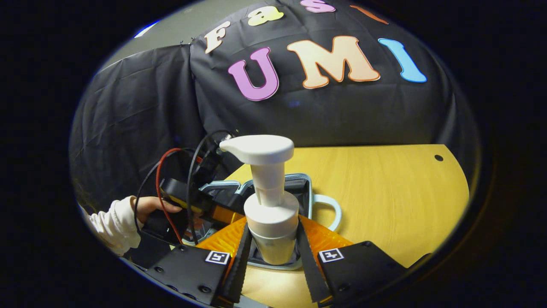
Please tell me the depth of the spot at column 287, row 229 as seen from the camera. That's 97 mm.
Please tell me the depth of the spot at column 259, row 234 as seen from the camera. That's 100 mm.
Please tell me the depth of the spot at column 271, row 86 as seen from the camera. That's 606 mm.
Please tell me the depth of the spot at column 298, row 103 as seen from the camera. That's 611 mm.
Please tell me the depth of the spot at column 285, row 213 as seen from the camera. That's 94 mm.
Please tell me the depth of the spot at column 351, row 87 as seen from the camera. That's 458 mm.
